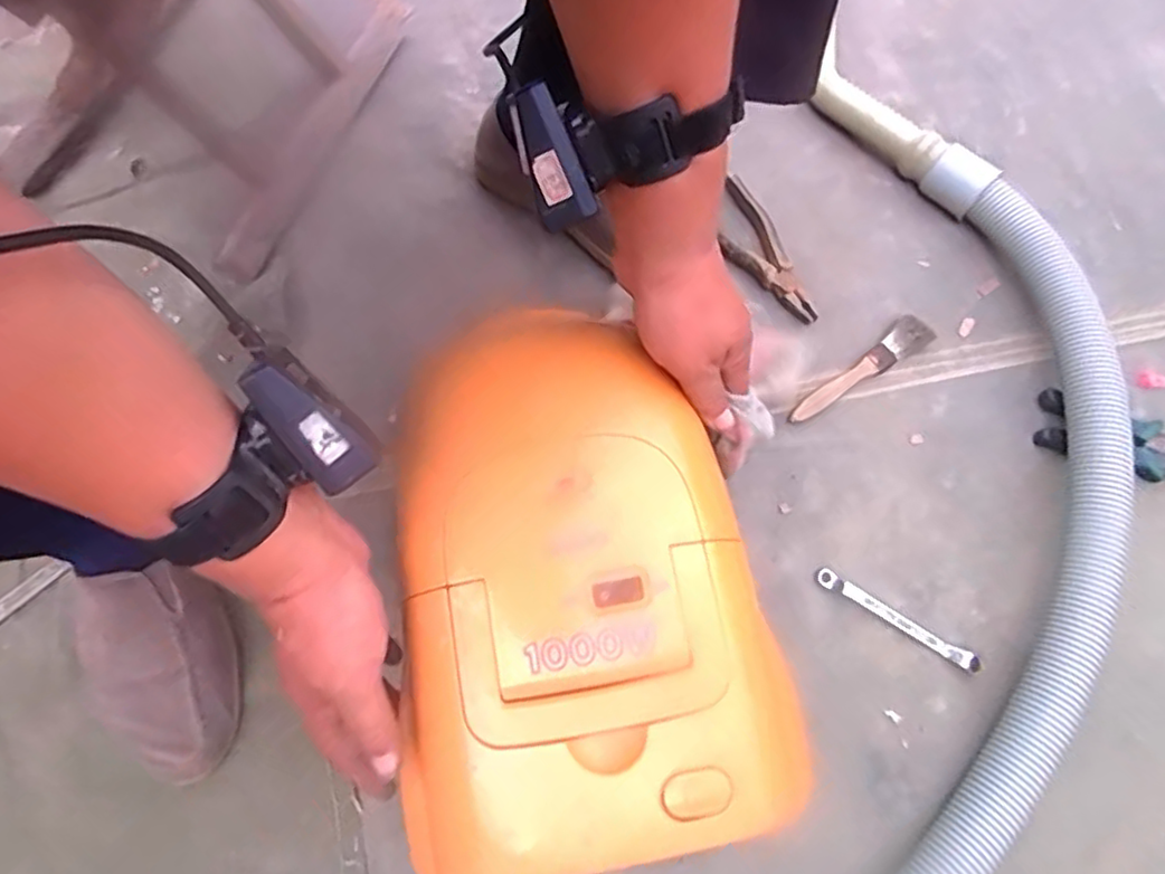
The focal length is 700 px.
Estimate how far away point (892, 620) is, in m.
0.543
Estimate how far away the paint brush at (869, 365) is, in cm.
60.9
